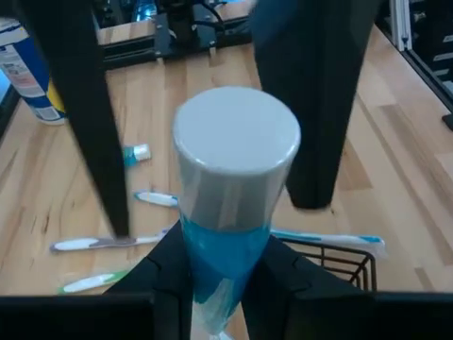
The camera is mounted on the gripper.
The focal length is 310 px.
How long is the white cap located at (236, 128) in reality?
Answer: Around 27 mm
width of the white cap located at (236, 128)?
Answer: Around 18 mm
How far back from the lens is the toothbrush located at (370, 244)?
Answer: Around 328 mm
